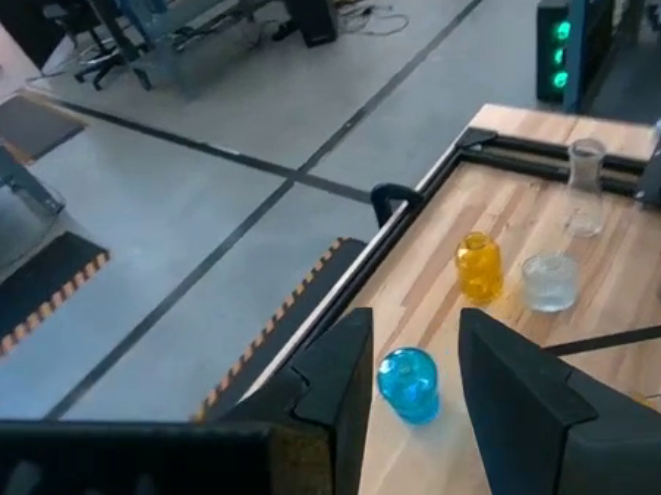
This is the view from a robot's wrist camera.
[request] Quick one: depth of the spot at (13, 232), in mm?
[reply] 2900 millimetres
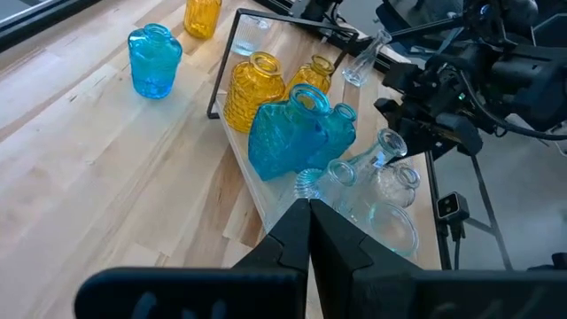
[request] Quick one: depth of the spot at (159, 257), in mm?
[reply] 318 millimetres
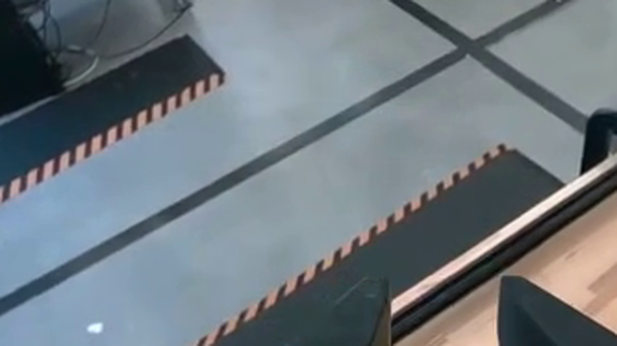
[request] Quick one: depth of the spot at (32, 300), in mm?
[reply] 1986 millimetres
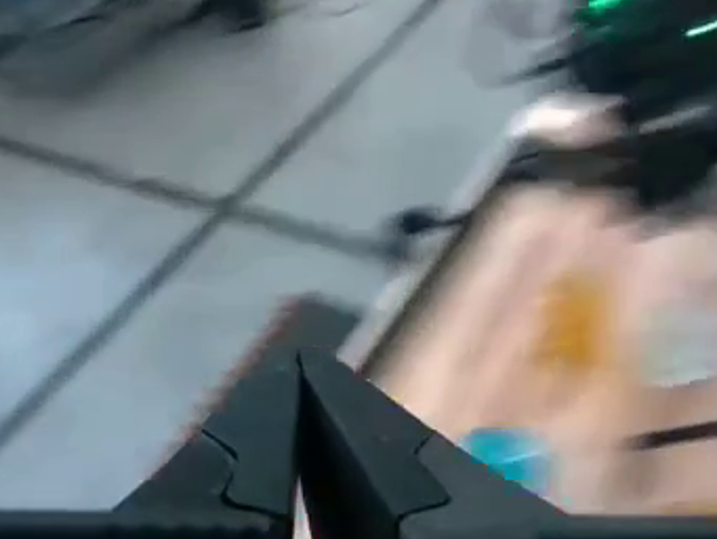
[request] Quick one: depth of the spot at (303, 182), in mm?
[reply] 2585 millimetres
